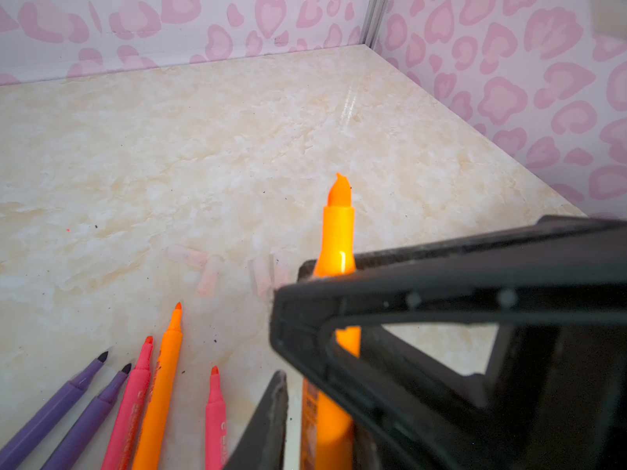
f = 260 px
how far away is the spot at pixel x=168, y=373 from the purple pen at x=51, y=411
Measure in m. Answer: 0.075
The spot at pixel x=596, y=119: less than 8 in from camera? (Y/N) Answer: N
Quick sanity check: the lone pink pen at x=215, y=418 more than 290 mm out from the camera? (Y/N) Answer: N
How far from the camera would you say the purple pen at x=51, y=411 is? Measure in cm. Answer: 18.7
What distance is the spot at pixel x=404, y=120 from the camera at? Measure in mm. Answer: 517
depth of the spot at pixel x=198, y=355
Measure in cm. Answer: 23.4
